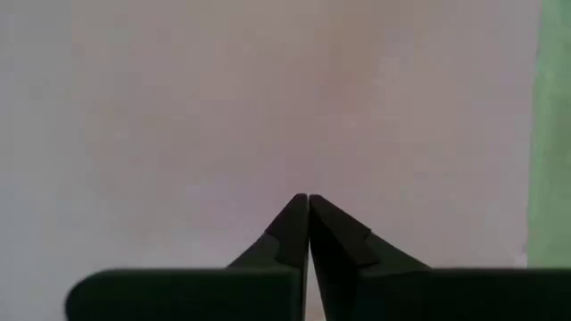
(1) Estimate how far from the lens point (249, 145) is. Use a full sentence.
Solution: The z-distance from the camera to point (249, 145) is 12.7 centimetres.
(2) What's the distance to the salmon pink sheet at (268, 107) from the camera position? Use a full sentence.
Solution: From the viewpoint of this photo, the salmon pink sheet at (268, 107) is 12.5 centimetres away.
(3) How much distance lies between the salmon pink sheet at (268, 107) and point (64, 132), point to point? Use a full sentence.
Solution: The salmon pink sheet at (268, 107) and point (64, 132) sit about 8.9 centimetres from each other.
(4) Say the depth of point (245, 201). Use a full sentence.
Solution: Point (245, 201) is at a depth of 13.0 centimetres.
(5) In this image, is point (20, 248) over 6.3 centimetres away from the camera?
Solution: yes
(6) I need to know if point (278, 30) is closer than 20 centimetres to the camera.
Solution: yes
